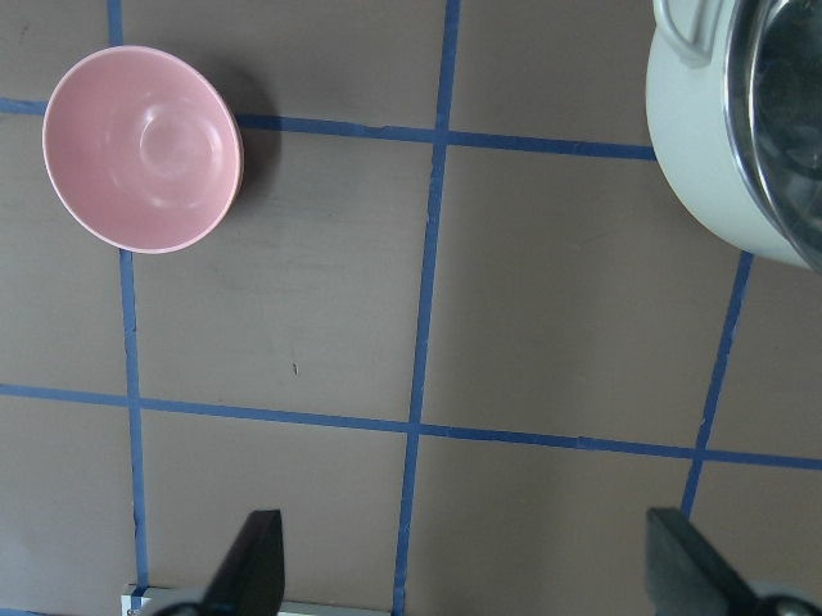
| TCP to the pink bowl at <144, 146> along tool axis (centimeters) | 29.1 |
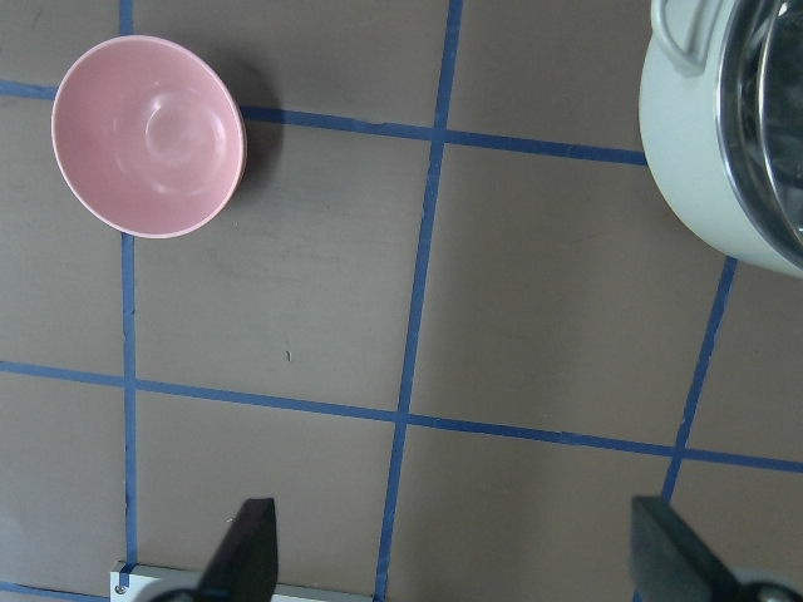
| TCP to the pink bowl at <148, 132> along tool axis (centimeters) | 29.3 |
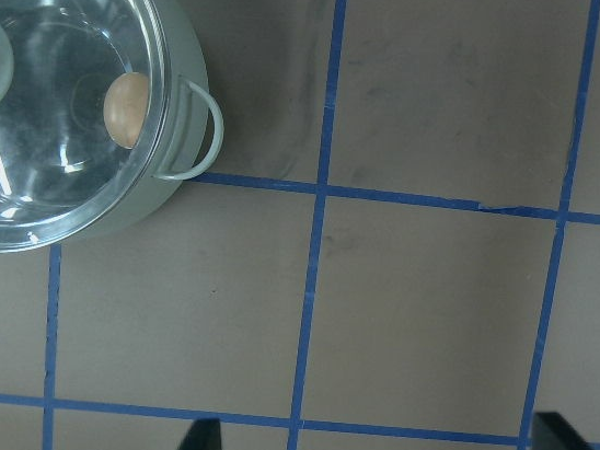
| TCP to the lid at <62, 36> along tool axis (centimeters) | 27.6 |
